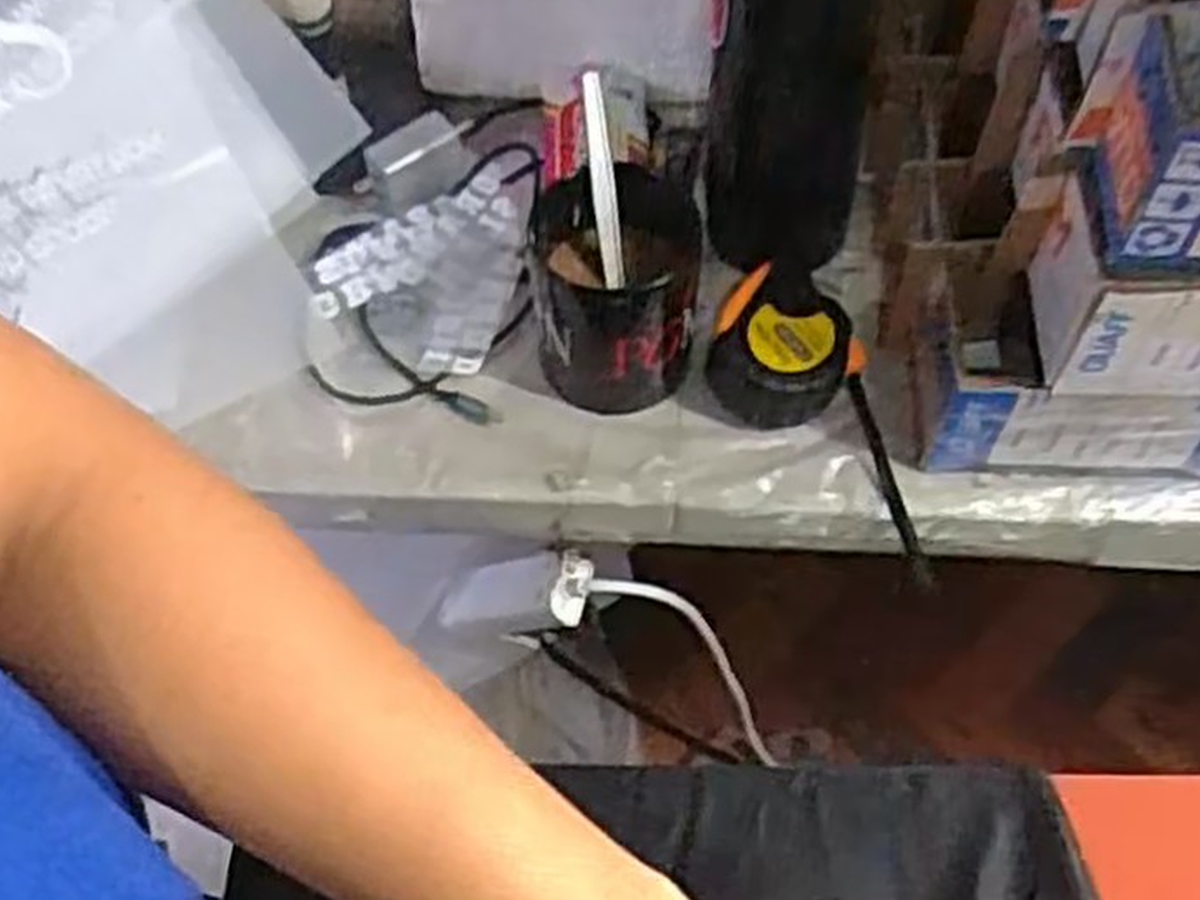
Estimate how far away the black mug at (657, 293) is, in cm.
65.7
